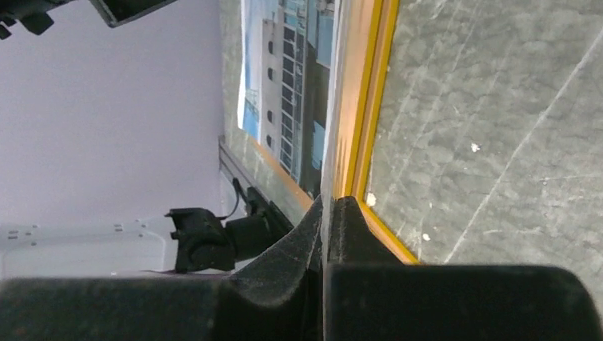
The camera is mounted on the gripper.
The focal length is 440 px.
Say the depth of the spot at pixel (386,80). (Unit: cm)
35.9 cm
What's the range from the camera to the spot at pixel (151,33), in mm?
760 mm
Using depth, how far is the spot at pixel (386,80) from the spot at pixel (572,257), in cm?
19.9 cm
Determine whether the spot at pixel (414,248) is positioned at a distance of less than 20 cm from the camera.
No
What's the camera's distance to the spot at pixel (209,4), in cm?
77.9 cm
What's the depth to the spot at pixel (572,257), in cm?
22.6 cm
